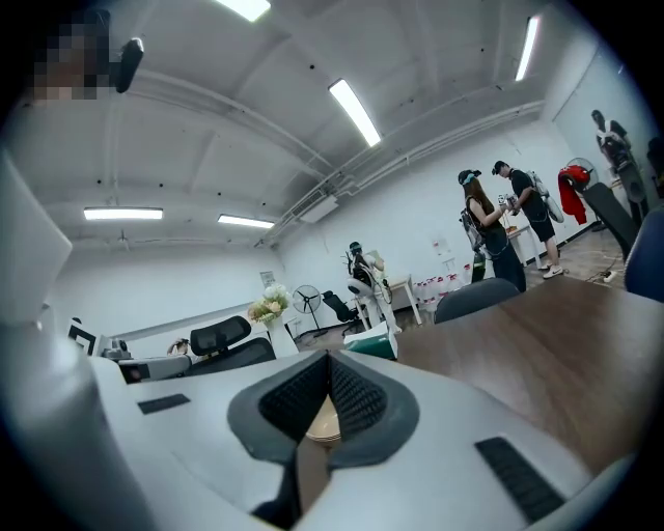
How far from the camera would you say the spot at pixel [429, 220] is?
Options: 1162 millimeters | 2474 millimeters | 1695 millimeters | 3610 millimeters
2474 millimeters
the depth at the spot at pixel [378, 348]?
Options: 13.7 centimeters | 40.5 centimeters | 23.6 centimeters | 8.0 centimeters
40.5 centimeters
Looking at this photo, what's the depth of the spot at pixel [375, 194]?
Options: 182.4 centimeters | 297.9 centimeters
297.9 centimeters
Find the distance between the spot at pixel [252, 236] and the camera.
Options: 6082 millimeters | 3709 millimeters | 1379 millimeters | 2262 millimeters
3709 millimeters
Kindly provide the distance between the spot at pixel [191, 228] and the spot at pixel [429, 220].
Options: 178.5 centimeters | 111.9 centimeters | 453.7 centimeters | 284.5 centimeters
453.7 centimeters
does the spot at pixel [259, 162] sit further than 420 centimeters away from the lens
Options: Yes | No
No
